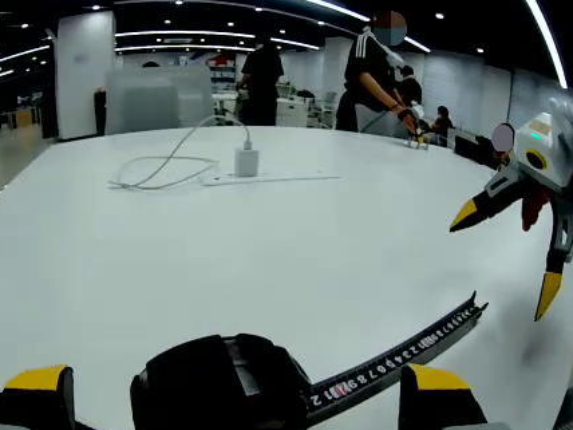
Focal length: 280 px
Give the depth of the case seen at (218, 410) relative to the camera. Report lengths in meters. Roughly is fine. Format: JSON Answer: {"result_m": 0.08}
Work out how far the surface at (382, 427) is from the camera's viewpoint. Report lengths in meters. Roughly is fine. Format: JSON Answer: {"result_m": 0.15}
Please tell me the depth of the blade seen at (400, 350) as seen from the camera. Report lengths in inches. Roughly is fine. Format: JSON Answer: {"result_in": 8}
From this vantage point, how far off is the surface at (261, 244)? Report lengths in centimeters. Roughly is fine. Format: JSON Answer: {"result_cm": 34}
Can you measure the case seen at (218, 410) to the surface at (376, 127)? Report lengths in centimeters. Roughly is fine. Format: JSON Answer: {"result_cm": 159}
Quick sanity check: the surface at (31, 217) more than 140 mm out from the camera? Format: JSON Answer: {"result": true}
